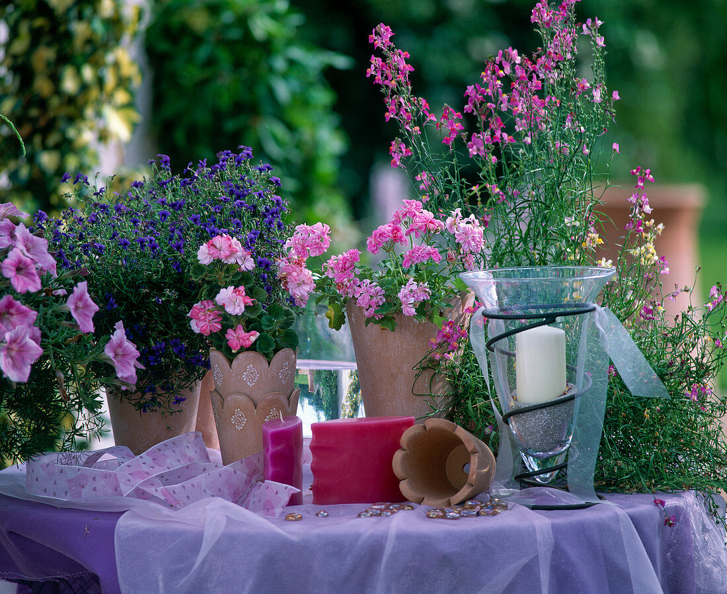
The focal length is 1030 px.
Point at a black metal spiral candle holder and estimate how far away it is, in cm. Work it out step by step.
Pixel: (566, 397)
Opposite edges: (536, 305), (546, 508)
Apparent size = √((546 − 536)² + (508 − 305)²) = 203 px
Actual size ≈ 23.9 cm
Depth = focal length × actual size / apparent size = 1030 × 23.9 / 203 = 121.3 cm
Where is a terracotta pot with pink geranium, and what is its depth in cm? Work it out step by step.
Pixel: (406, 304)
Opposite edges: (384, 415), (423, 184)
Apparent size = √((423 − 384)² + (415 − 184)²) = 234 px
Actual size ≈ 31.6 cm
Depth = focal length × actual size / apparent size = 1030 × 31.6 / 234 = 139.1 cm
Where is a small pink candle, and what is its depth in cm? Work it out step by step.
Pixel: (356, 459)
Opposite edges: (313, 493), (412, 417)
Apparent size = √((412 − 313)² + (493 − 417)²) = 125 px
Actual size ≈ 15.4 cm
Depth = focal length × actual size / apparent size = 1030 × 15.4 / 125 = 126.9 cm
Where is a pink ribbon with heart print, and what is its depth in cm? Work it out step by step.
Pixel: (156, 475)
Opposite edges: (28, 469), (296, 488)
Apparent size = √((296 − 28)² + (488 − 469)²) = 269 px
Actual size ≈ 33.4 cm
Depth = focal length × actual size / apparent size = 1030 × 33.4 / 269 = 127.9 cm
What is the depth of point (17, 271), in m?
1.147
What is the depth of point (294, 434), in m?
1.280
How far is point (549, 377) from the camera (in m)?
1.207
